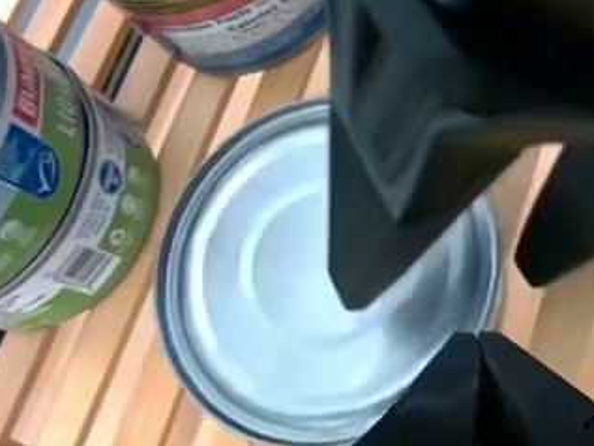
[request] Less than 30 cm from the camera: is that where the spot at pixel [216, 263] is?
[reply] yes
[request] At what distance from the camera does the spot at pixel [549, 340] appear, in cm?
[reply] About 14.7 cm from the camera.
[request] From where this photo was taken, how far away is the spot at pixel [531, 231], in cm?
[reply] Depth: 13.9 cm.
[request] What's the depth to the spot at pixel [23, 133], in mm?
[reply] About 164 mm.
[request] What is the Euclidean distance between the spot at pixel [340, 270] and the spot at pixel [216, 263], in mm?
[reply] Roughly 47 mm in a straight line.
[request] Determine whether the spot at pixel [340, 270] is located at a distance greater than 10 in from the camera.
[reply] no
